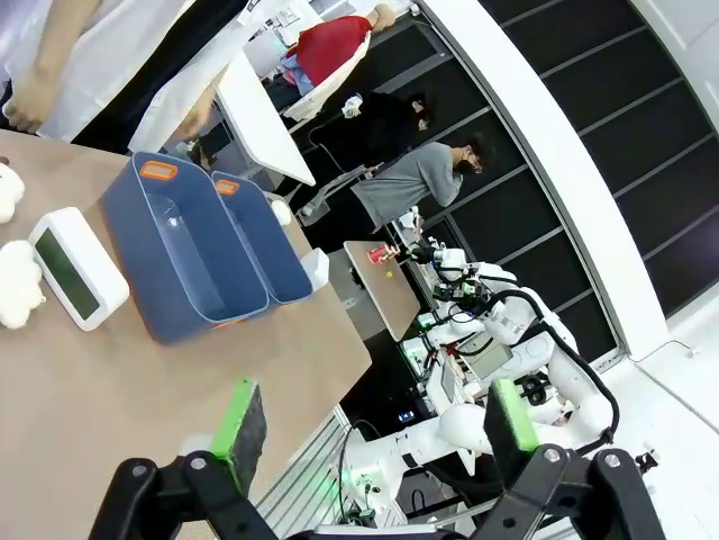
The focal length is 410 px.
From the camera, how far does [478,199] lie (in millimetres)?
4175

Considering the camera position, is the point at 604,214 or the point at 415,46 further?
the point at 415,46

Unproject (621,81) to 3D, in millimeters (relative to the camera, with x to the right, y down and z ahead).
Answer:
(2794, -2066, 3343)

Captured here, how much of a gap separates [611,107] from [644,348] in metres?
2.538

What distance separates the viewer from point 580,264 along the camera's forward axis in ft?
12.798

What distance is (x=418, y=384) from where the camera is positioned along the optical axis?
2.026 meters

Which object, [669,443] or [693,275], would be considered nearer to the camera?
[669,443]

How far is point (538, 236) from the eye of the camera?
4.013 m

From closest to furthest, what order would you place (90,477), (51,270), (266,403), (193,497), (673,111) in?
1. (193,497)
2. (90,477)
3. (51,270)
4. (266,403)
5. (673,111)

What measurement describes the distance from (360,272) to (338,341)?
0.978m

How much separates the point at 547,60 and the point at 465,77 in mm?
956

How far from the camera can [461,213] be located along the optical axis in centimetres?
424.2

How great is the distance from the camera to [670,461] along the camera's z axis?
6.830 ft

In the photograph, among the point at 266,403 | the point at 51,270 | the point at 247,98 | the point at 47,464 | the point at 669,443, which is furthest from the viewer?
the point at 669,443

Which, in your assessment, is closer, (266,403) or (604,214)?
(266,403)

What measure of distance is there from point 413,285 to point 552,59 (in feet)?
9.421

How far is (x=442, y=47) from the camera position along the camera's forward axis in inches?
159.98

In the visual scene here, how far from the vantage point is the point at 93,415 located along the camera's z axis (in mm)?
355

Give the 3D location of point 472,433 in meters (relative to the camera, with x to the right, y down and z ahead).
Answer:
(0.272, 0.378, 0.905)

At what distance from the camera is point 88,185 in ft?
1.649

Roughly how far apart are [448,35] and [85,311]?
470.3 cm

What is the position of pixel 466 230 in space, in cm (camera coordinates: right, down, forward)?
(115.3, -49.2, 424.4)

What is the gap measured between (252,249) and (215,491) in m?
0.815
